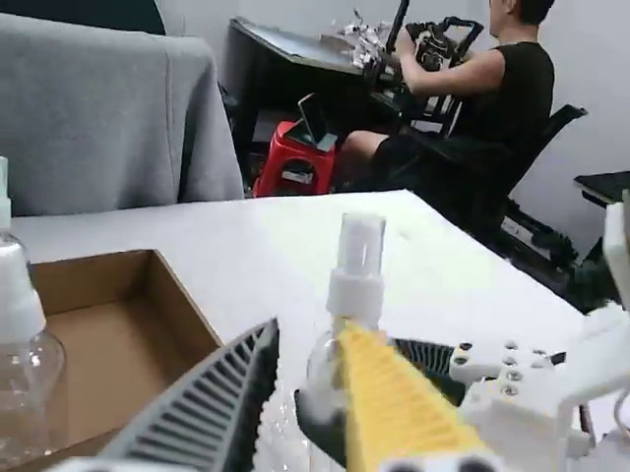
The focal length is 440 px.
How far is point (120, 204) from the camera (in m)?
0.509
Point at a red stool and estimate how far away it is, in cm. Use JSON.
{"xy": [296, 169], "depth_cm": 174.9}
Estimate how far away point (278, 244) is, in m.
0.534
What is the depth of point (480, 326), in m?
0.495
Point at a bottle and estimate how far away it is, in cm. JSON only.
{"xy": [33, 393], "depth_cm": 22.1}
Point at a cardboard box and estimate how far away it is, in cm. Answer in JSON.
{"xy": [132, 331], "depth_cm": 36.1}
